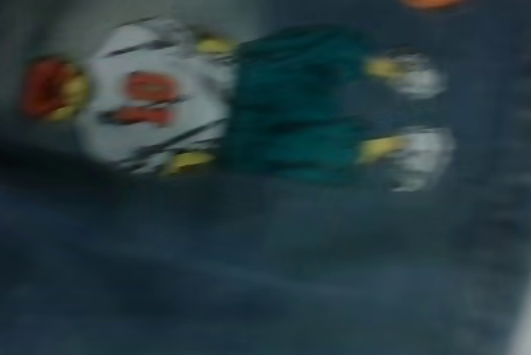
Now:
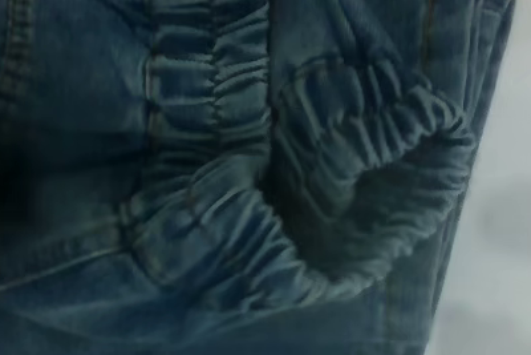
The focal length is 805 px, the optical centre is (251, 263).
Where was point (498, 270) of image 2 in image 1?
out of view
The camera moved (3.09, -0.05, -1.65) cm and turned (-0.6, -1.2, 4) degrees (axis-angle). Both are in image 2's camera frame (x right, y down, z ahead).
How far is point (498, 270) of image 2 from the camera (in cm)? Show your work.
Match in image 1: out of view, so can't triangulate
Depth ~ 31.3 cm
